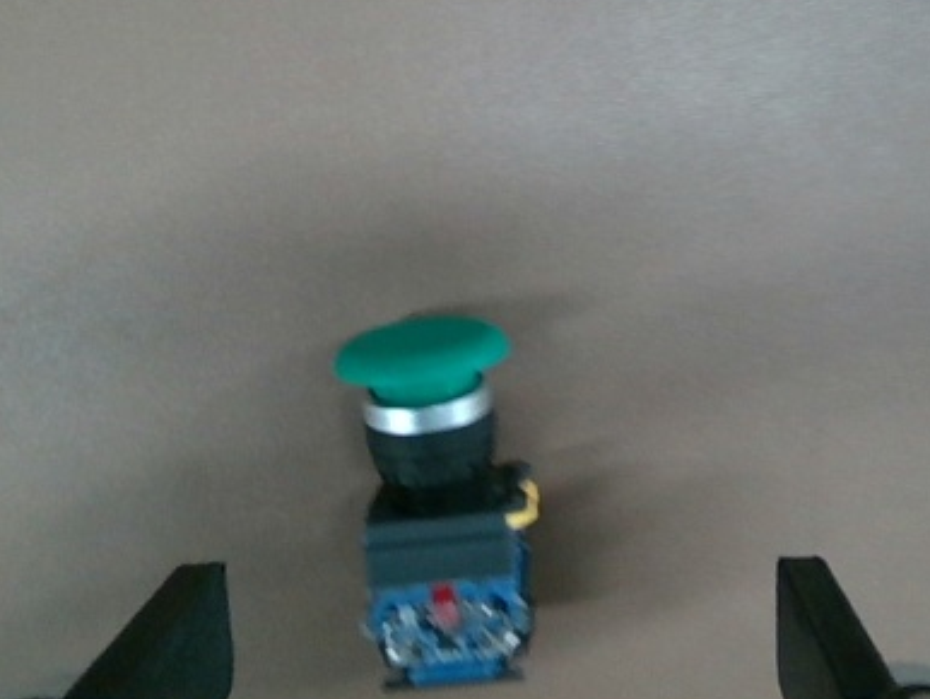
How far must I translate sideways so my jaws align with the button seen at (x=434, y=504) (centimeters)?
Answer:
Left: 1.7 cm
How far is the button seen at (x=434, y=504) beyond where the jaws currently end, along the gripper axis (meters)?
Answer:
0.040 m
